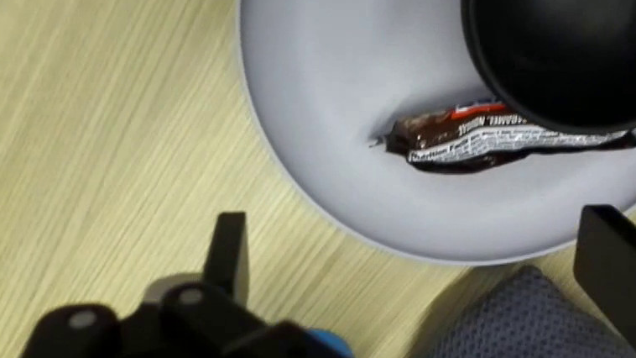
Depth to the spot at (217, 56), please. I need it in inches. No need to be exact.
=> In this image, the depth of the spot at (217, 56) is roughly 12 inches.
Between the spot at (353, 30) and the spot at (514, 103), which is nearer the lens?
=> In the depth comparison of the spot at (514, 103) and the spot at (353, 30), the closer one is the spot at (514, 103).
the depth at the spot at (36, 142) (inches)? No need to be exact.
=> The spot at (36, 142) is at a depth of 13 inches.
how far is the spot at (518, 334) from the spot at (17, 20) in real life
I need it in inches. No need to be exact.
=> The spot at (17, 20) and the spot at (518, 334) sit about 12 inches from each other.
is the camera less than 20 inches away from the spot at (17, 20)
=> Yes
